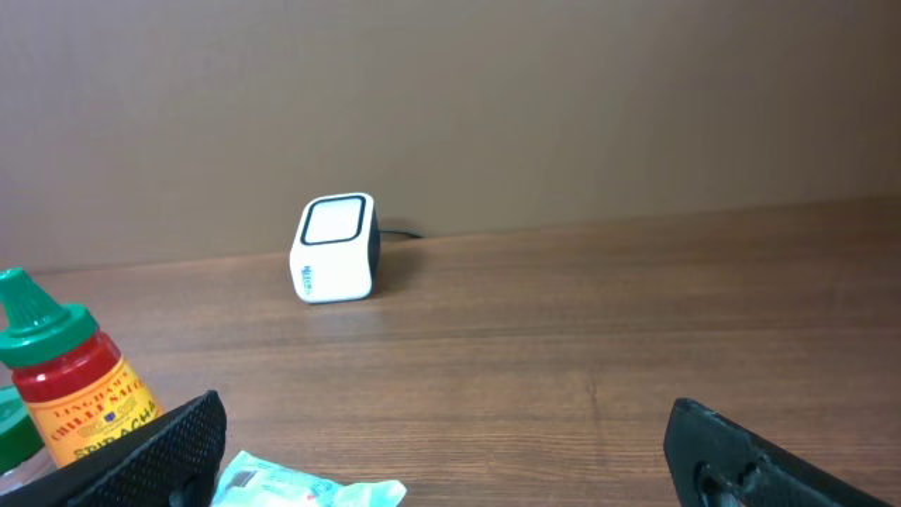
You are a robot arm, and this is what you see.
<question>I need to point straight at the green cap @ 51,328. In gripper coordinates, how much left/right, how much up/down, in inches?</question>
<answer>7.8 left, then 2.3 down</answer>
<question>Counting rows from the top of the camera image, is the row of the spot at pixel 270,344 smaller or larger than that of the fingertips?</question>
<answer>smaller</answer>
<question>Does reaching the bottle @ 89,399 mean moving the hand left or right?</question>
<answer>left</answer>
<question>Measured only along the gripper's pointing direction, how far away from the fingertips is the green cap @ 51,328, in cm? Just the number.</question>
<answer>11.7</answer>
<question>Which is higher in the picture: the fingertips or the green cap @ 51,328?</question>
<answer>the green cap @ 51,328</answer>
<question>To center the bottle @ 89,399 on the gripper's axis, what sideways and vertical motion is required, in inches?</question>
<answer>7.3 left, then 3.8 down</answer>
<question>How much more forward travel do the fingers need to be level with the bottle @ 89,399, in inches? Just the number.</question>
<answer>4.3</answer>
